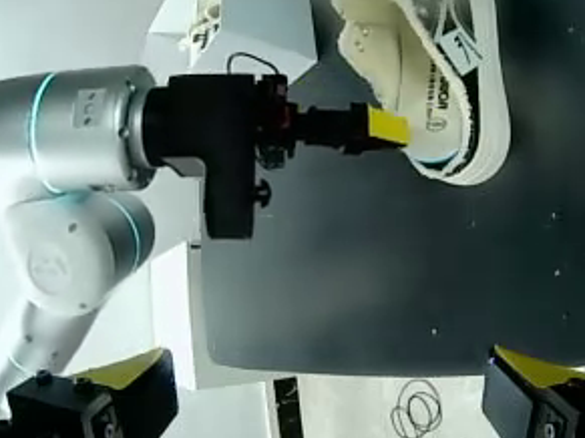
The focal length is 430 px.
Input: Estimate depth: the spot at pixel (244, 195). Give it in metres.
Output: 0.281 m
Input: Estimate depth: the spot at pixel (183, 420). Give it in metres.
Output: 1.510 m
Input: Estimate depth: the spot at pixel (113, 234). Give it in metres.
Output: 0.328 m
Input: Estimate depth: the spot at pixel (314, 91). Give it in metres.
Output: 0.521 m
